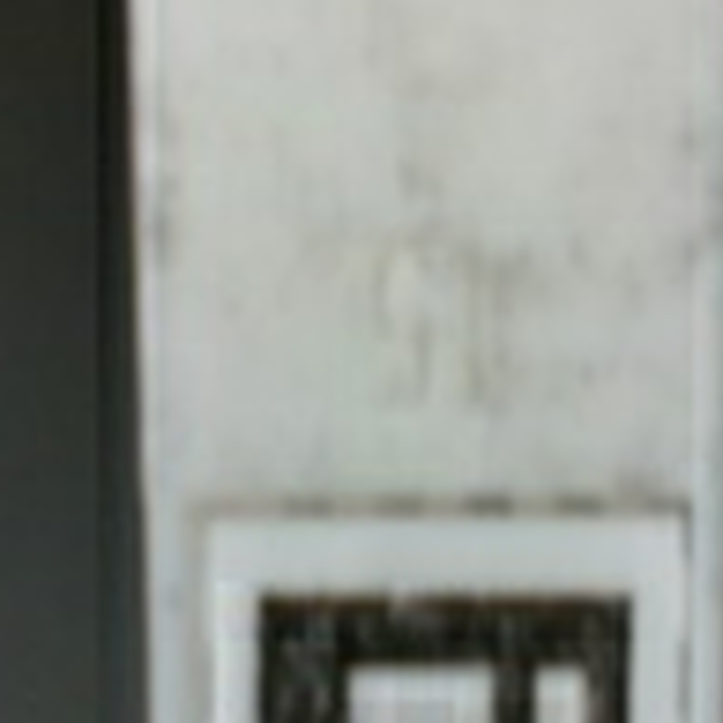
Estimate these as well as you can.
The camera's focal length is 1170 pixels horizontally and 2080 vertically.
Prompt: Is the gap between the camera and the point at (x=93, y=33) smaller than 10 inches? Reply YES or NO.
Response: YES

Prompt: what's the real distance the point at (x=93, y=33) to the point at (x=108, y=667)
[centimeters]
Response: about 5 centimeters

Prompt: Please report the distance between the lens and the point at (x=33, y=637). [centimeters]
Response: about 16 centimeters

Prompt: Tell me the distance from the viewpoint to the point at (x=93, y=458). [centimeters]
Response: about 16 centimeters

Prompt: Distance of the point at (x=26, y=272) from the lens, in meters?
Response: about 0.15 meters

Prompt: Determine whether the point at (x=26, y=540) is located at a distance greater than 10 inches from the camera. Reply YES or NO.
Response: NO

